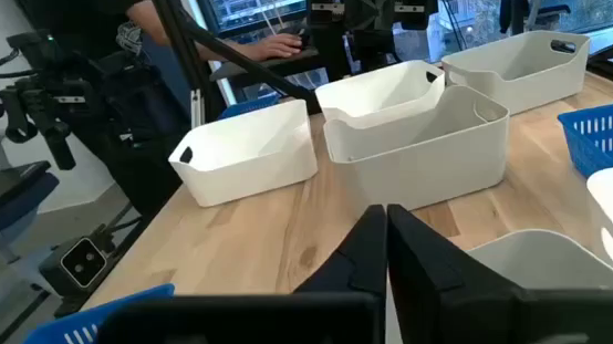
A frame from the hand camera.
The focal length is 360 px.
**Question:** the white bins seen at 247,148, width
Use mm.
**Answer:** Approx. 184 mm

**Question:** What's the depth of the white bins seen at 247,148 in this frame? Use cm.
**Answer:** Approx. 59.2 cm

